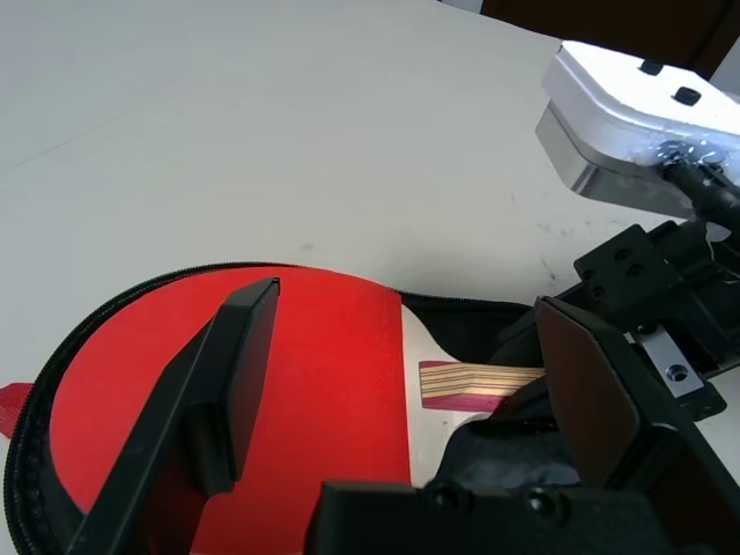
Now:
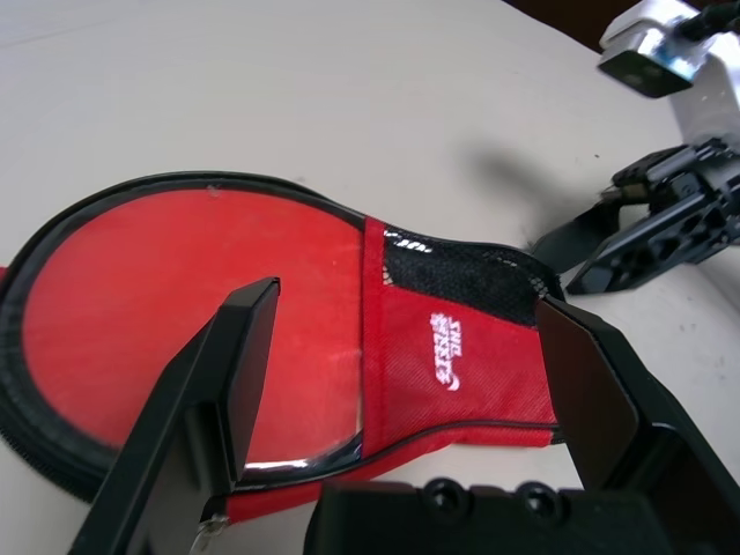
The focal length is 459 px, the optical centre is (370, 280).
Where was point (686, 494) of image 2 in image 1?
on the gripper
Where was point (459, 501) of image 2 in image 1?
on the gripper
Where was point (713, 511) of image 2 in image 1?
on the gripper
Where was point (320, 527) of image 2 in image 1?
on the gripper
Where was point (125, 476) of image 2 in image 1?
on the gripper
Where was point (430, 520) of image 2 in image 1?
on the gripper
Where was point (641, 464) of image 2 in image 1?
on the gripper
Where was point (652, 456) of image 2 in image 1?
on the gripper
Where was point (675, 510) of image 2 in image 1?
on the gripper
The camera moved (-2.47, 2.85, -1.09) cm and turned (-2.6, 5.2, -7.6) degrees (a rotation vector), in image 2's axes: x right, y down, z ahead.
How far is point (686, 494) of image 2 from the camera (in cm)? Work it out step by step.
Same point in image 1: it moves with the camera, so can't triangulate
Depth ~ 7.4 cm
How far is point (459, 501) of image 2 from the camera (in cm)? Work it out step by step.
Same point in image 1: it moves with the camera, so can't triangulate
Depth ~ 5.9 cm
